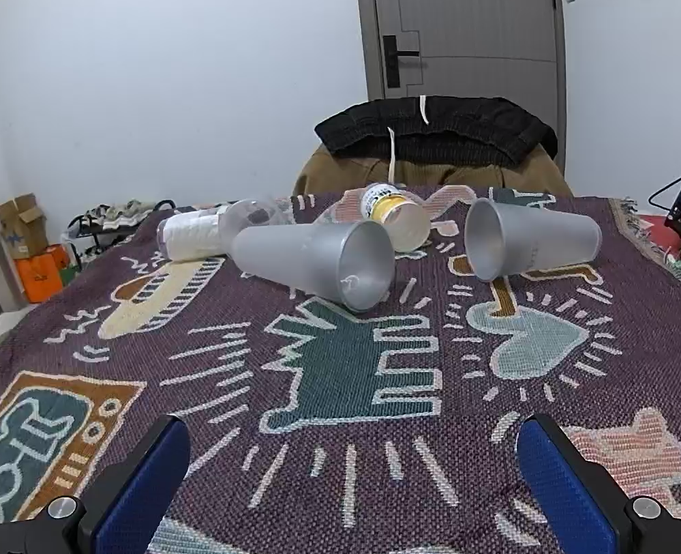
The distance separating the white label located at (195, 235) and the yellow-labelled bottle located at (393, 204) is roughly 0.269 metres.
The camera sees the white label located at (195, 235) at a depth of 0.553 metres.
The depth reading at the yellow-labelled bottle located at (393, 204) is 0.504 metres.
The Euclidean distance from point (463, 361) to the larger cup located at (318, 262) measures 0.162 metres.
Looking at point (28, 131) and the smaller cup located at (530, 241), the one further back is point (28, 131).
